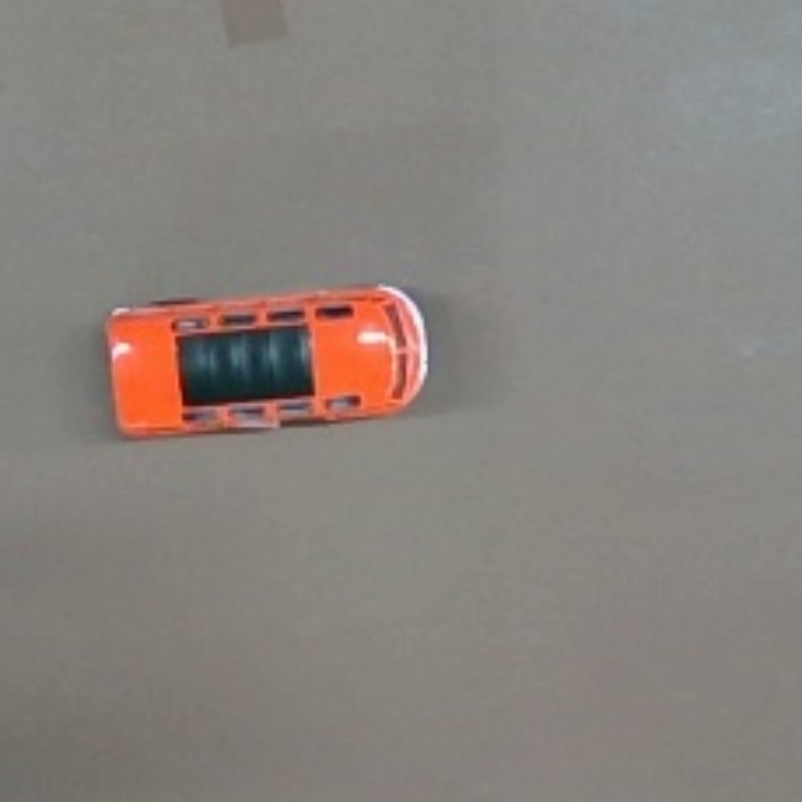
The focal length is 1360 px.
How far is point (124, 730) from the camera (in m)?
0.584
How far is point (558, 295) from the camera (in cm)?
54.9
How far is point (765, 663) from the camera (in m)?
0.579
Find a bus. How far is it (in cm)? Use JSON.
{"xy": [260, 369], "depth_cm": 51.0}
